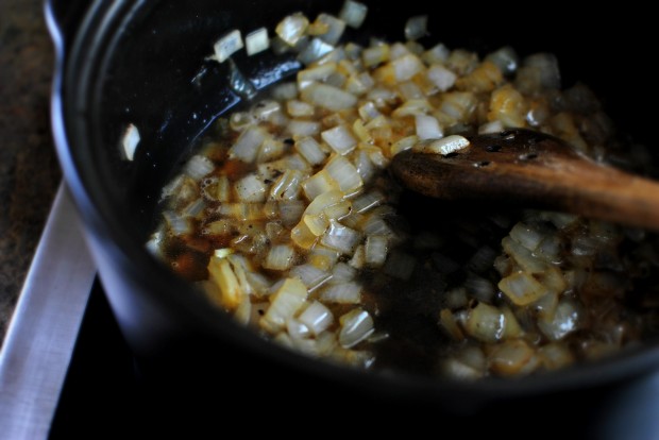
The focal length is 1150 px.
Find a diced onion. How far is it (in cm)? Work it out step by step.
Position in the image: (442, 145)
Endpoints: (412, 149), (469, 142)
Size in pixels = sqrt((469 - 412)^2 + (149 - 142)^2) = 57 px
Actual size: about 1.5 cm
Depth = focal length * actual size / size in pixels = 1150 * 1.5 / 57 = 30.3 cm
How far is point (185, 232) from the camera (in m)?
0.310
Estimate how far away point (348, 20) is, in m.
0.354
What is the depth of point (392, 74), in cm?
34.9
